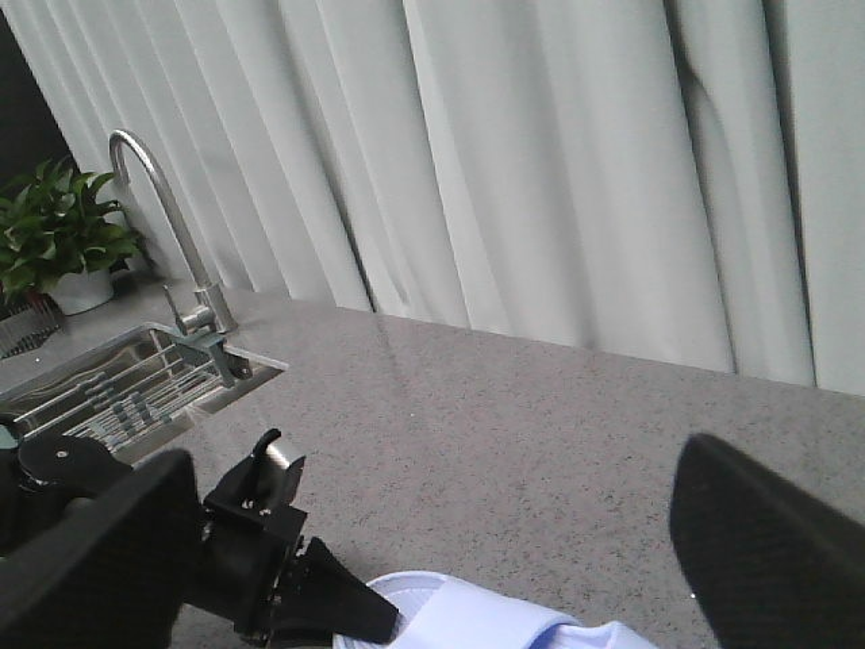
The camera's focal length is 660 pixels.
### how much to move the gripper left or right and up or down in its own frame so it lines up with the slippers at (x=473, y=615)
right 2.3 cm / down 22.6 cm

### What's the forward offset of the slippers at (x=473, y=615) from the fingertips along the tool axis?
about 19.6 cm

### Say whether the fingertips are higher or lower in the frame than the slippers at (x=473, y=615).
higher

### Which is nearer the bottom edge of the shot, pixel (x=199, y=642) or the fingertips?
pixel (x=199, y=642)

